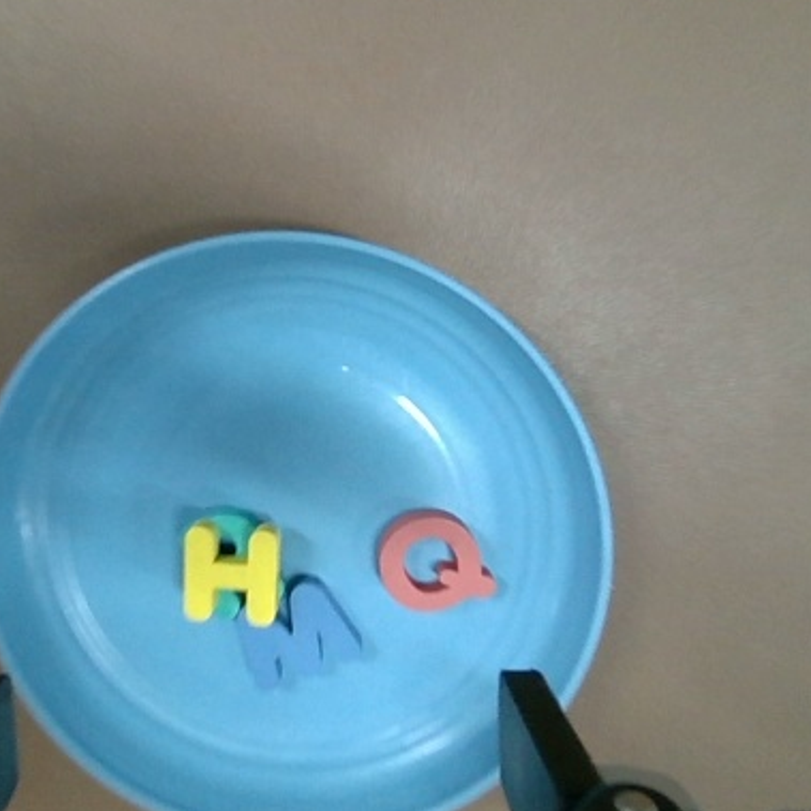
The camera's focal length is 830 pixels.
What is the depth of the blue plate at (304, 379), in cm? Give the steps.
Physical span ~ 19.7 cm
Edges: (83, 765), (493, 308)
Apparent span = sqrt((493 - 83)**2 + (765 - 308)**2) = 614 px
Distance = focal length * physical span / apparent span = 830 * 19.7 / 614 = 26.6 cm
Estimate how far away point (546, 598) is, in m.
0.26
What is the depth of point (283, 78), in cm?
25.8
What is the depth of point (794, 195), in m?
0.25
